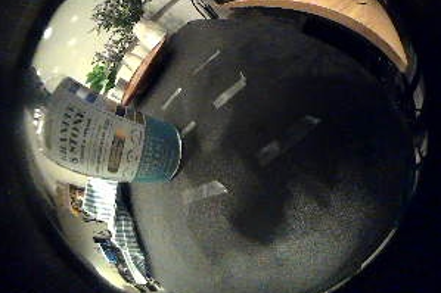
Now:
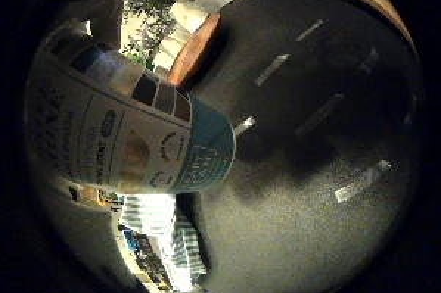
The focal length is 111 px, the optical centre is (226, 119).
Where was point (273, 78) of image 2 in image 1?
[169, 105]
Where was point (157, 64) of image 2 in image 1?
[118, 76]
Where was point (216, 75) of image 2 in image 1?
[150, 97]
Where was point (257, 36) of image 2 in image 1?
[178, 66]
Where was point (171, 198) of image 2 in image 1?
[113, 188]
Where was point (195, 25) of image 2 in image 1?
[152, 44]
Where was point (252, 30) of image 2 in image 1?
[179, 59]
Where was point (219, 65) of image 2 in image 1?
[154, 88]
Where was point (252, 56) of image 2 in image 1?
[168, 85]
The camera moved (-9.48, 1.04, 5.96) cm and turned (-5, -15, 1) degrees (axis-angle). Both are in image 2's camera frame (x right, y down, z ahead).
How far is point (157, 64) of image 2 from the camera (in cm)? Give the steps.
In image 1: (118, 76)
Lens distortion: too large to triangulate
Depth ≈ 40.7 cm
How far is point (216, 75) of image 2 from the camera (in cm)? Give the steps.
In image 1: (150, 97)
Lens distortion: too large to triangulate
Depth ≈ 19.7 cm
